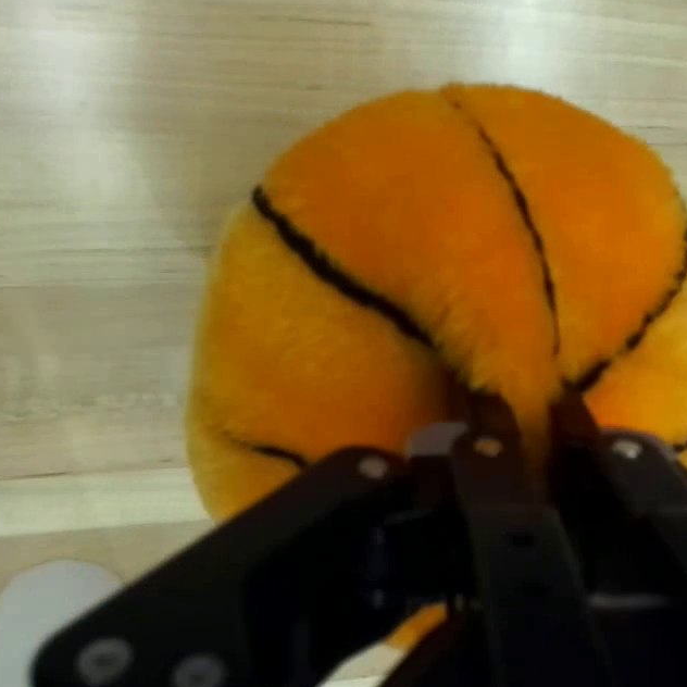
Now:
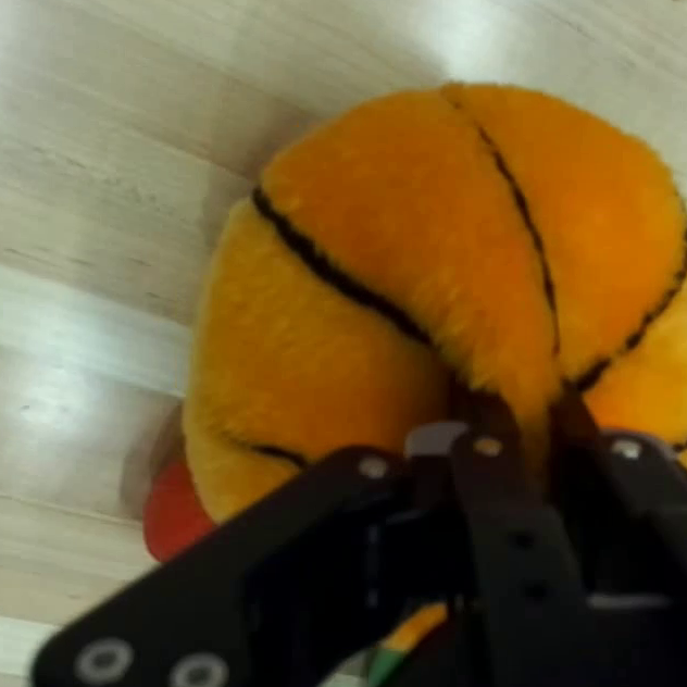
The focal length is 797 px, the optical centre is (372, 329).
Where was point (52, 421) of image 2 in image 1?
hidden
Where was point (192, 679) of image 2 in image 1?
on the gripper
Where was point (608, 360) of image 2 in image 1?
moved
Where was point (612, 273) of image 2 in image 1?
moved
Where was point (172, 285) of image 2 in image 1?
hidden
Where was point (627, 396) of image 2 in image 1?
moved
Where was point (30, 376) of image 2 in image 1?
hidden
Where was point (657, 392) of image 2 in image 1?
moved
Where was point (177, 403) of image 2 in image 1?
hidden
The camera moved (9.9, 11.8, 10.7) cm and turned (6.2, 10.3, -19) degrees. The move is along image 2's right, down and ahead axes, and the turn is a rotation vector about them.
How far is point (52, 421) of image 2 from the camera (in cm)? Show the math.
Same point in image 1: hidden, so can't triangulate
Depth by eye: about 26.2 cm
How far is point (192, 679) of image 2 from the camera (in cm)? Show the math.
Same point in image 1: it moves with the camera, so can't triangulate
Depth by eye: about 8.4 cm
